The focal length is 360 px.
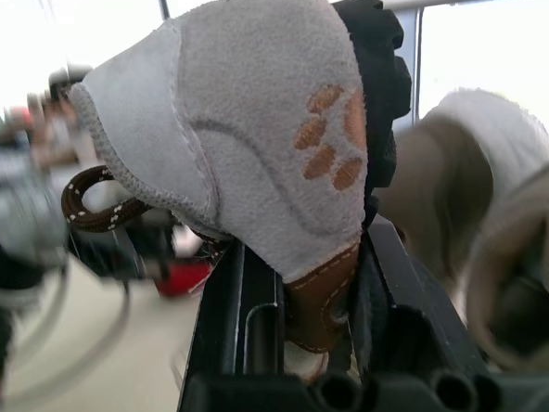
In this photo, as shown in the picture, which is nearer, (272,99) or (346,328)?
(272,99)

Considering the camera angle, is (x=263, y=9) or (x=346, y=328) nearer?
(x=263, y=9)

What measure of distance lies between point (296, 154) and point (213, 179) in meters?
0.015

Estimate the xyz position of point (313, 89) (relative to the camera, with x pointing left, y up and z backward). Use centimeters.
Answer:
(-0.7, 1.9, -6.0)

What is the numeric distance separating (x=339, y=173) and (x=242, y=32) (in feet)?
0.096

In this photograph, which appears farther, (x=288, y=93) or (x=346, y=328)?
(x=346, y=328)

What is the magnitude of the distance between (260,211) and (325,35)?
0.032m

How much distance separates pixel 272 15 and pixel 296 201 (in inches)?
1.26

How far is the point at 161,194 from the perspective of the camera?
68mm

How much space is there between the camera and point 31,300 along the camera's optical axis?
306 mm

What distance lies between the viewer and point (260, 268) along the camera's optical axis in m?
0.064

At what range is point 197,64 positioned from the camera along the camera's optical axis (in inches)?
2.42

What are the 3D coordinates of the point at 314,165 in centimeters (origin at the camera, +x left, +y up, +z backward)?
(-0.7, 0.7, -6.1)

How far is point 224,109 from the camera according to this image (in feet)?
0.197

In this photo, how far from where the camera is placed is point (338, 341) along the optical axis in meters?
0.096

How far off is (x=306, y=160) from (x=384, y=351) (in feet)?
0.120

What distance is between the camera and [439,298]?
0.202ft

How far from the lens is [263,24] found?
6.1 centimetres

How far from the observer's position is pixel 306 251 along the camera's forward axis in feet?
0.209

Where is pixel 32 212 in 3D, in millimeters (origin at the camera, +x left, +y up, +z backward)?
(180, -5, -272)
